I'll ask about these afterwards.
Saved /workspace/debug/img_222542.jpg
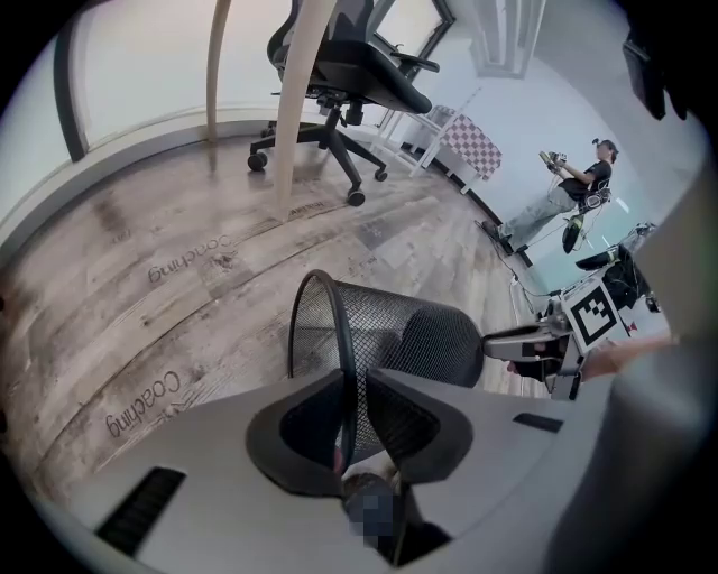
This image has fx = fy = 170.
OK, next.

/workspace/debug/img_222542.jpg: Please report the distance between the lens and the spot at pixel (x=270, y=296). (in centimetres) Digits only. 32.4
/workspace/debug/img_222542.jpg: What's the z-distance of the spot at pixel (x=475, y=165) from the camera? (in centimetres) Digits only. 150.5
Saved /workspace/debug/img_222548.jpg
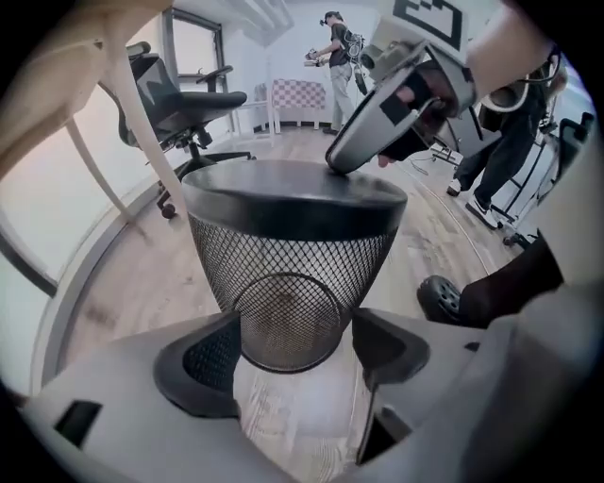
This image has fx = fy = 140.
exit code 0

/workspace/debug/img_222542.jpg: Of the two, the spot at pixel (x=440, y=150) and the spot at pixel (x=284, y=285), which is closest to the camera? spot at pixel (x=284, y=285)
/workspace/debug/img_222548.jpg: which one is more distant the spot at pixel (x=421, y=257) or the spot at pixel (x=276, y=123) spot at pixel (x=276, y=123)
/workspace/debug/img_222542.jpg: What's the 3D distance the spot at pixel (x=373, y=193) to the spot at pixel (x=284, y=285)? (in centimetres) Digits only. 62.4
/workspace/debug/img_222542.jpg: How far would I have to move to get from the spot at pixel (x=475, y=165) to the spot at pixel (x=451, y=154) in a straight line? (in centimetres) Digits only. 77.9
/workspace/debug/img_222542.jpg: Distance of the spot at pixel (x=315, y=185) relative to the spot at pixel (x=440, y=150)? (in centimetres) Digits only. 274.6
